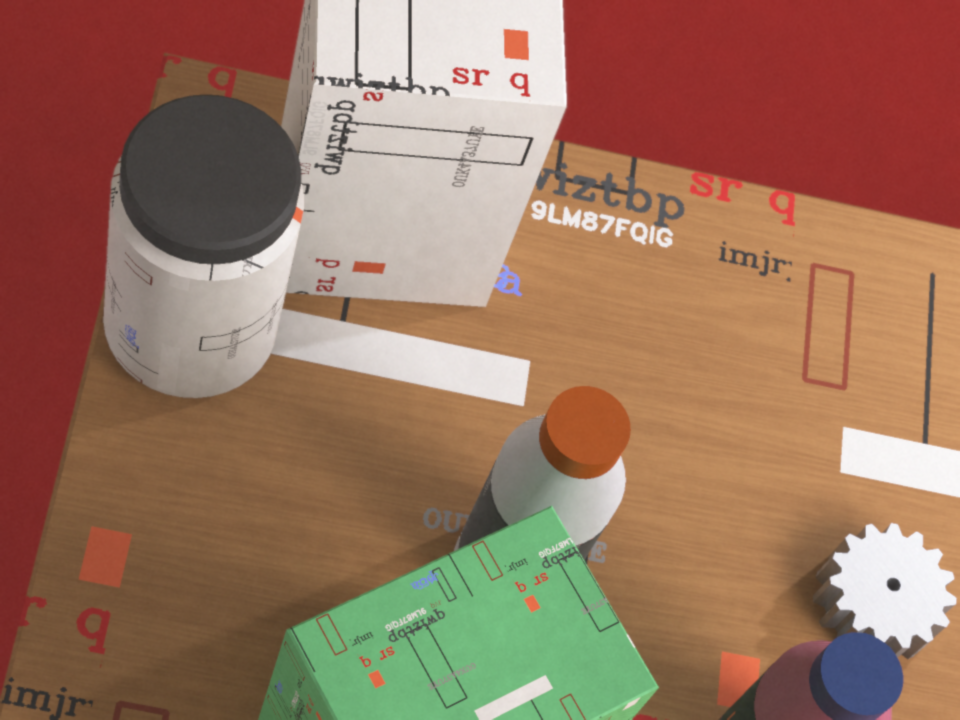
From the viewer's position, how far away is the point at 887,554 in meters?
0.869

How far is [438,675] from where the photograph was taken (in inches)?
26.15

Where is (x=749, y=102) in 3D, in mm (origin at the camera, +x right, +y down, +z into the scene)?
(233, -222, 1834)

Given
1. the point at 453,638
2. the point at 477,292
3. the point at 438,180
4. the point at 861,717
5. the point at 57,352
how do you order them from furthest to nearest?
the point at 57,352, the point at 477,292, the point at 438,180, the point at 861,717, the point at 453,638

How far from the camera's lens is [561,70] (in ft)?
2.547

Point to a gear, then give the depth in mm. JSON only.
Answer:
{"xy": [885, 589], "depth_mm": 862}

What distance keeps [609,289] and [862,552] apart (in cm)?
15.9

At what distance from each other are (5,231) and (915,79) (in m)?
0.802

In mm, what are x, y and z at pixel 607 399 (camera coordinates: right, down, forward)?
(45, 14, 743)

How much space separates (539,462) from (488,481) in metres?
0.045

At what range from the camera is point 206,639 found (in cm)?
82.4

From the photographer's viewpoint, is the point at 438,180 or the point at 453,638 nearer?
the point at 453,638

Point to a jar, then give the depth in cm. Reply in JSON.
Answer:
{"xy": [200, 244], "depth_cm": 75.6}

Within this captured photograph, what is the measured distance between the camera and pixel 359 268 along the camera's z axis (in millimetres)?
878

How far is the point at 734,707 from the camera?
81.0 cm

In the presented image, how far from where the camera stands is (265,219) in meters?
0.764

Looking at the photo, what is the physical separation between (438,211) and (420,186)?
20mm

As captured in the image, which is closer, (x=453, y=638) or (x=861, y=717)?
(x=453, y=638)

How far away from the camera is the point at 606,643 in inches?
26.74
